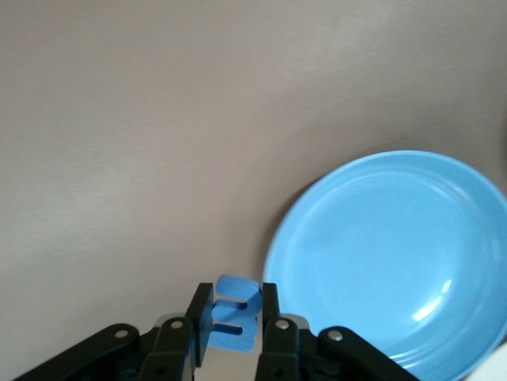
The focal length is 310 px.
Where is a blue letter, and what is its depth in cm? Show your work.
Position in the image: (235, 323)
Edges: (231, 350), (241, 277)
Span in pixels = √((241 - 231)² + (350 - 277)²) = 74 px
True span ≈ 3.7 cm
Depth = focal length · true span / span in pixels = 310 · 3.7 / 74 = 15.5 cm
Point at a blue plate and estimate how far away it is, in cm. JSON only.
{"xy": [395, 261], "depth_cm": 24.6}
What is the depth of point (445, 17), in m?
0.226
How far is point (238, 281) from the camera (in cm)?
15.1
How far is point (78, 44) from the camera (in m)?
0.217
